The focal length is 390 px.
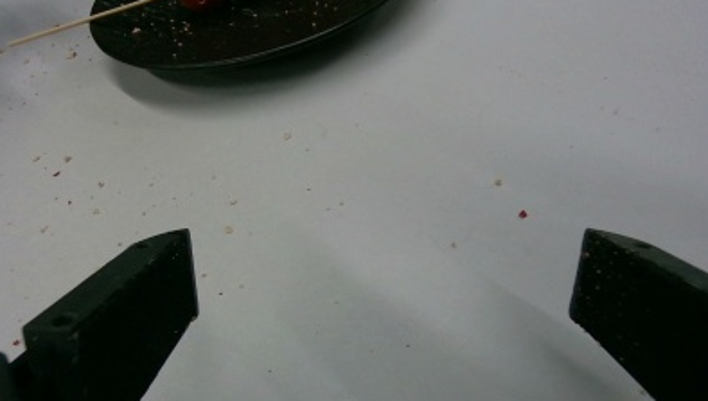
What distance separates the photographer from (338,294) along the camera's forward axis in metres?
0.13

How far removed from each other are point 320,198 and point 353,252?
0.092 ft

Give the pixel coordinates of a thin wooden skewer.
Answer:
[83, 22]

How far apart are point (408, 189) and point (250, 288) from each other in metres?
0.07

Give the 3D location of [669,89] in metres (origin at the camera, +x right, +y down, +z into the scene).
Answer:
(0.126, -0.045, 0.158)

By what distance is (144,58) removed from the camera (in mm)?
196

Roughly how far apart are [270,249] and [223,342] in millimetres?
35

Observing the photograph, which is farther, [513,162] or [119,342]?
[513,162]

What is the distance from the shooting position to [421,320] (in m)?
0.12

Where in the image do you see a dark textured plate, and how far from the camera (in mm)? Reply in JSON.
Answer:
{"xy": [198, 40], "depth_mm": 215}

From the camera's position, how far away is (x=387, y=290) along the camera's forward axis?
126 millimetres

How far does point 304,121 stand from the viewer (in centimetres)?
18.1

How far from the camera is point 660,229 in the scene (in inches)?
4.90

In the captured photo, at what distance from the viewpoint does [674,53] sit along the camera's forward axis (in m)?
0.17

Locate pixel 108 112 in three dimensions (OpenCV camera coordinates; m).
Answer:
(-0.134, -0.048, 0.210)

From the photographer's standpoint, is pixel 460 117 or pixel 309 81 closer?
pixel 460 117

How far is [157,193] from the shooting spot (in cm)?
16.8

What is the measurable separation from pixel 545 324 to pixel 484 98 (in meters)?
0.10

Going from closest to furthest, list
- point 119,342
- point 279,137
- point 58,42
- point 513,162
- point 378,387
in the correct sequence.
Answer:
point 119,342 < point 378,387 < point 513,162 < point 279,137 < point 58,42
